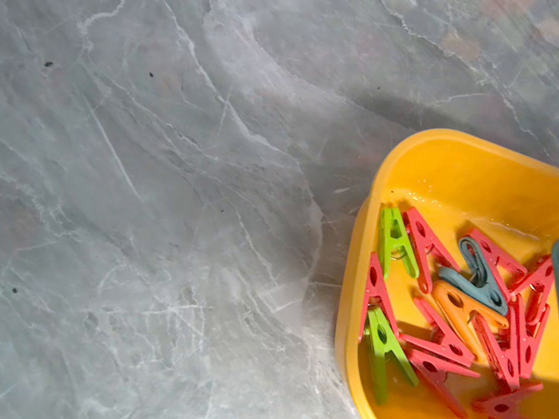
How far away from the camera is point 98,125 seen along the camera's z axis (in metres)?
0.234

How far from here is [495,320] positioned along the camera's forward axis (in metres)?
0.210

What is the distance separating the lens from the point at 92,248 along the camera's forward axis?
21.6cm

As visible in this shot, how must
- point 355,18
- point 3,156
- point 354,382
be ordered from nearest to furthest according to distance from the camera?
point 354,382 < point 3,156 < point 355,18

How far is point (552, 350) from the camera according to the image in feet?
0.724

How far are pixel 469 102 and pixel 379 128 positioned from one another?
0.090 m

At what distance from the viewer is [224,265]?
0.220 metres

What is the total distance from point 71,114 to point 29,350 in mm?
127

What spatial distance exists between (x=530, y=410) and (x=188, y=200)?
27.5 centimetres

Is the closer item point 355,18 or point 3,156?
point 3,156

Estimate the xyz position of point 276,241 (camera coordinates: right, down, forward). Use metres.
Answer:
(-0.001, 0.021, 0.227)

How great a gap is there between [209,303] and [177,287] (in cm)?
2.1

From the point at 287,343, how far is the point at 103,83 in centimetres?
18.8

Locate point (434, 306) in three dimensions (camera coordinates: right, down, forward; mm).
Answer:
(110, 65, 221)

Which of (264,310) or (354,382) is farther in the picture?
(264,310)

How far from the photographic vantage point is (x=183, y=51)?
25.2 centimetres

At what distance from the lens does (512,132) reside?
0.270 m

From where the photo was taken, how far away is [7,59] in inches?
9.41

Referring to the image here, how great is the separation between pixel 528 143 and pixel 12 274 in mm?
372

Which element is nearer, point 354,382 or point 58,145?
point 354,382

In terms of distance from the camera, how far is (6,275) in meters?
0.209

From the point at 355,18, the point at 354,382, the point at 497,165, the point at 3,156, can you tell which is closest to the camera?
the point at 354,382

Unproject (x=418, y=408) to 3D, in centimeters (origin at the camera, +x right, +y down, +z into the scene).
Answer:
(8.8, 11.8, 19.3)
